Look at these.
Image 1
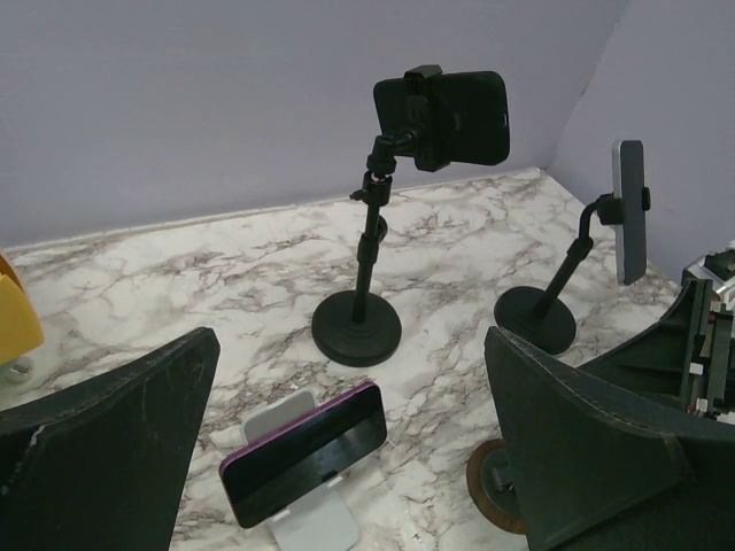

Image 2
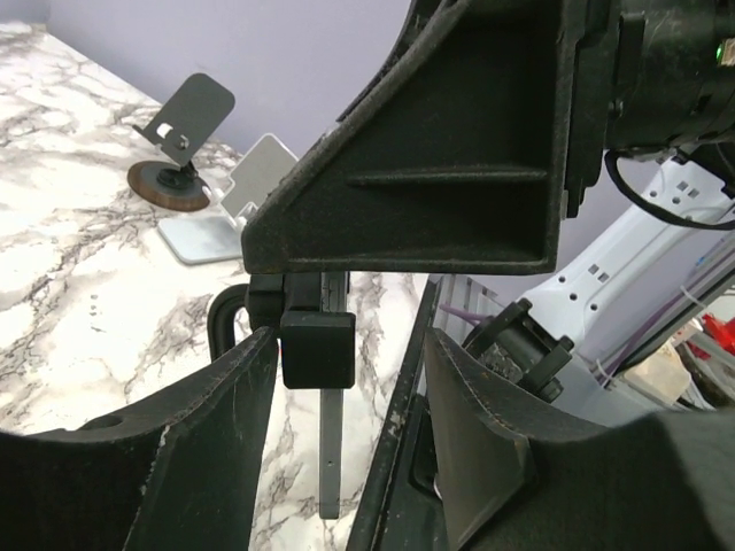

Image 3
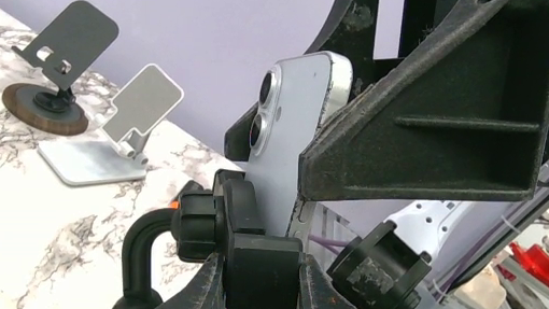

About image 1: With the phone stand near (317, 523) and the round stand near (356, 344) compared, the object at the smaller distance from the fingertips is the phone stand.
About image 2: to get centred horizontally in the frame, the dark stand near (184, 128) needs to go right.
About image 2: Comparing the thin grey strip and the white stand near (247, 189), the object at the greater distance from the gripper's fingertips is the white stand.
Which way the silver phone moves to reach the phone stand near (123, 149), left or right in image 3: left.
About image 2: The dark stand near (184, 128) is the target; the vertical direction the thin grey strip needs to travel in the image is up.
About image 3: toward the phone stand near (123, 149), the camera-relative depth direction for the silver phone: farther
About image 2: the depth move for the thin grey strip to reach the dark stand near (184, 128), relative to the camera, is farther
